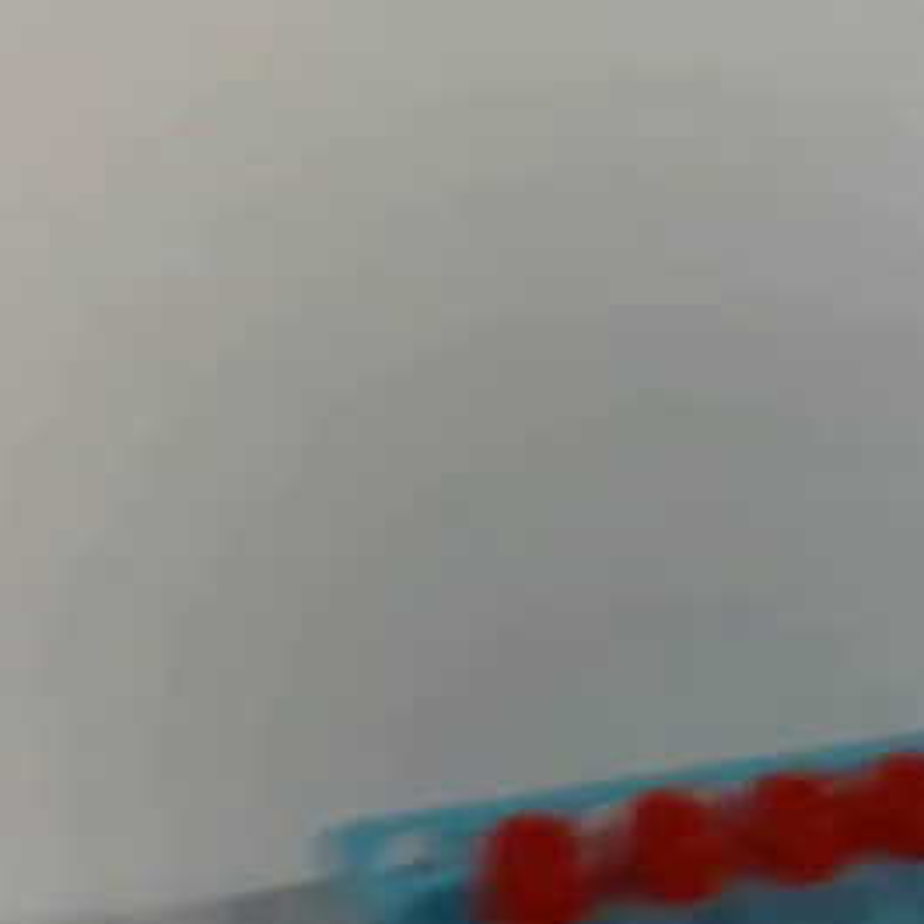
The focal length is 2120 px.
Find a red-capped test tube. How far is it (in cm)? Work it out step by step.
Position in the image: (537, 883)
Endpoints: (481, 903), (593, 903)
Span in the image = 593 − 481 = 112 px
True span ≈ 2.6 cm
Depth = focal length × true span / span in the image = 2120 × 2.6 / 112 = 49.2 cm
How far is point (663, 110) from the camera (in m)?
0.62
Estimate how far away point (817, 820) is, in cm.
53.4
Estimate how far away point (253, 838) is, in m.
0.69
